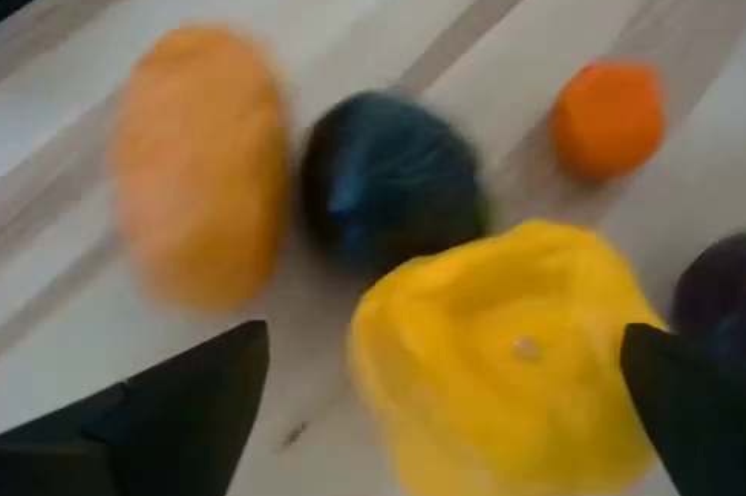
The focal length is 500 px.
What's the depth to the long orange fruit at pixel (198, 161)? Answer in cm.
Approximately 13.0cm
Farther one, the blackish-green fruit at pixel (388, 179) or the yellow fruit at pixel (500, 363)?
The blackish-green fruit
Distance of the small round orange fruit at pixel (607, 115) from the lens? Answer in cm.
Approximately 17.3cm
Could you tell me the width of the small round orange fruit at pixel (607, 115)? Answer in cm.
Approximately 4.0cm
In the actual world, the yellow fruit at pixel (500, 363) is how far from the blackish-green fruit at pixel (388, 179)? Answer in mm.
Approximately 57mm
